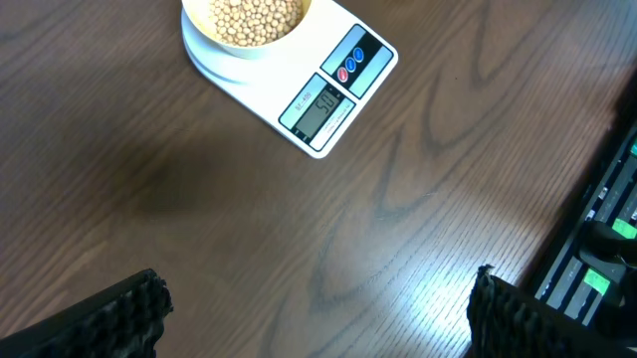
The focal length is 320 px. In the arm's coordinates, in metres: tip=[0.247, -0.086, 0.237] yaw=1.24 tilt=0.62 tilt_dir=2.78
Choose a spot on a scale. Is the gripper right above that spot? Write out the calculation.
Scale: pixel (306, 88)
Where the gripper would land: (315, 251)
Gap right in the image ≈ -0.012 m
Gap up in the image ≈ 0.170 m
Image right, in the arm's axes = (cos(yaw), sin(yaw)) = (cos(1.24), sin(1.24)) = (0.325, 0.946)
Image up, in the arm's axes = (-sin(yaw), cos(yaw)) = (-0.946, 0.325)
Move = gap right × image right + gap up × image up = -0.012 × (0.325, 0.946) + 0.170 × (-0.946, 0.325) = (-0.165, 0.044) m
Goal = tip + move = (0.247, -0.086) + (-0.165, 0.044) = (0.082, -0.042) m
Length of the move = √((-0.165)² + 0.044²) = 0.171 m
Lined up (within 0.02 m)? 0.171 ≥ 0.02, so no
